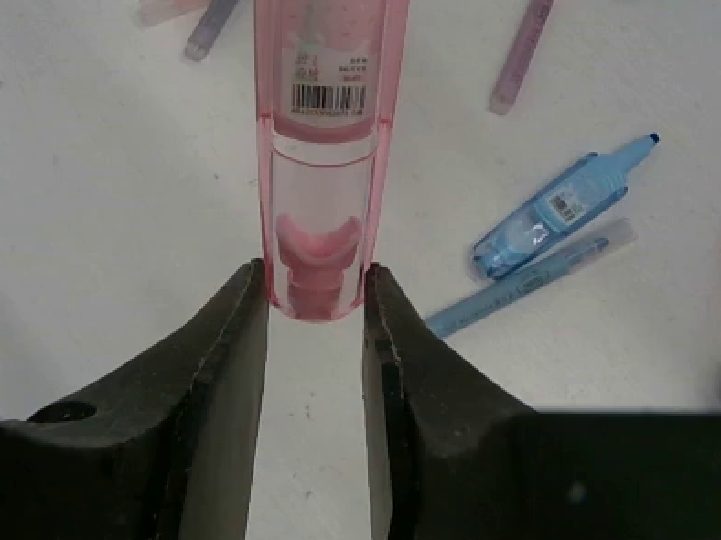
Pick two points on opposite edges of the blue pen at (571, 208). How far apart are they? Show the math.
True size ~ 2.5 cm
Opposite edges: (551, 181), (583, 224)
Size in pixels = sqrt((583 - 551)**2 + (224 - 181)**2) = 54 px
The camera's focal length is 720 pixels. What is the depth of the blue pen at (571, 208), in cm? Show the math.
Distance from the camera = focal length * true size / size in pixels = 720 * 2.5 / 54 = 33.3 cm
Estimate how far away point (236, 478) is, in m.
0.106
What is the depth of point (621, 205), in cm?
35.2
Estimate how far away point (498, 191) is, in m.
0.353
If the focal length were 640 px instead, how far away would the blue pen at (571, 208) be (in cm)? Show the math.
Distance from the camera = focal length * true size / size in pixels = 640 * 2.5 / 54 = 29.6 cm
